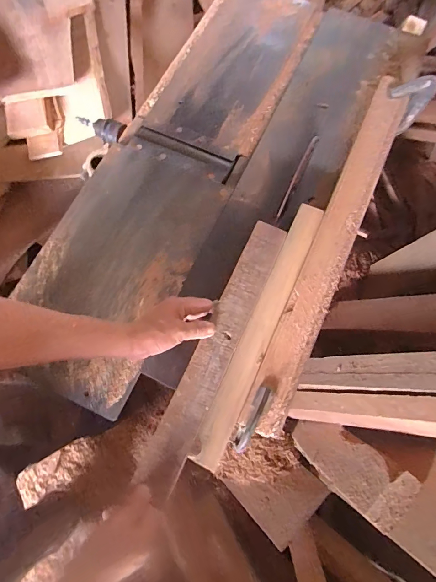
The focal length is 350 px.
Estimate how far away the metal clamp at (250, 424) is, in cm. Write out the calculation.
Opposite edges: (268, 386), (236, 452)
Actual span ≈ 10.4 cm
Span in the image = √((268 − 236)² + (452 − 386)²) = 73 px
Distance from the camera = focal length × actual span / span in the image = 350 × 10.4 / 73 = 49.9 cm
